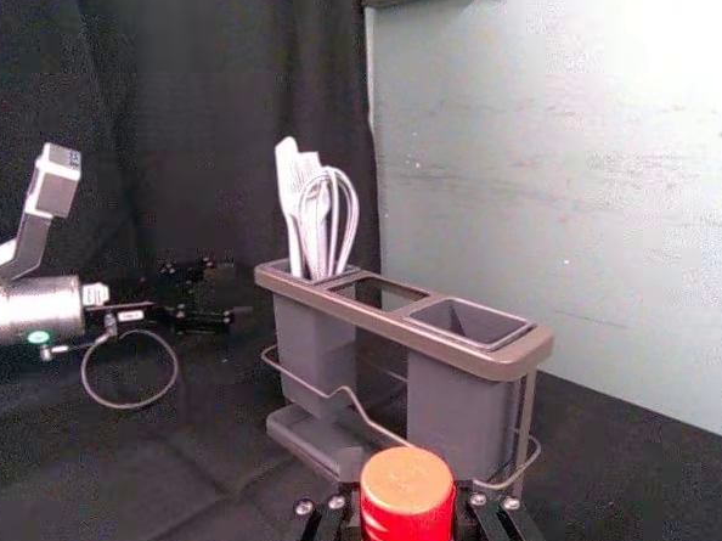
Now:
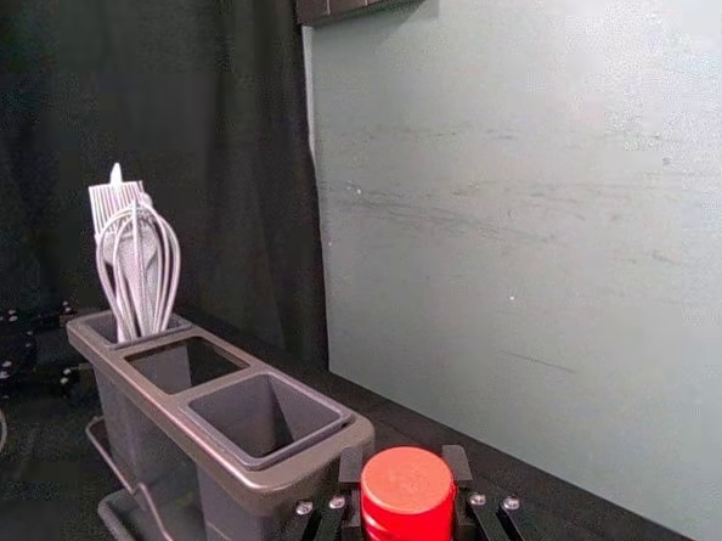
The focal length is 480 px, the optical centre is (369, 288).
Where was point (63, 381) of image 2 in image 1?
[226, 320]
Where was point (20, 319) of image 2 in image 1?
[177, 271]
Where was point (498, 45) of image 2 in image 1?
[563, 28]
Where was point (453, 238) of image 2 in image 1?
[512, 208]
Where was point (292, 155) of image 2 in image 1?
[354, 131]
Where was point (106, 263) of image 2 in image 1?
[293, 218]
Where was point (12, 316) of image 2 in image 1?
[171, 269]
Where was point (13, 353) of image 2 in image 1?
[185, 297]
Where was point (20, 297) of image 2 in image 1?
[119, 263]
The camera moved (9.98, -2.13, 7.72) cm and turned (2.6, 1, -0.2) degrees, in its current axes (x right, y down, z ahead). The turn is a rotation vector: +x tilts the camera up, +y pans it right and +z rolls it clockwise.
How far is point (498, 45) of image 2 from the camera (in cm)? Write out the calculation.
Same point in image 1: (563, 28)
Lens distortion: small
Corrected for the turn = (563, 28) rotated by (-2.6, -1, 0.2) degrees = (550, 58)
Parallax in x = 550 - 498 = 52 px
Pixels from centre = 550 - 369 = 181 px
Depth = (focal length * move right - pixels from centre * move ahead) / parallax = (480 * 9.98 - 181 * 7.72) / 52 = (4790.4 - 1397.32) / 52 = 3393.08 / 52 = 65.3 cm
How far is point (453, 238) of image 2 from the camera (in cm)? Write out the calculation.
Same point in image 1: (512, 208)
Lens distortion: small
Corrected for the turn = (512, 208) rotated by (-2.6, -1, 0.2) degrees = (502, 231)
Parallax in x = 502 - 453 = 49 px
Pixels from centre = 502 - 369 = 133 px
Depth = (focal length * move right - pixels from centre * move ahead) / parallax = (480 * 9.98 - 133 * 7.72) / 49 = (4790.4 - 1026.76) / 49 = 3763.64 / 49 = 76.8 cm
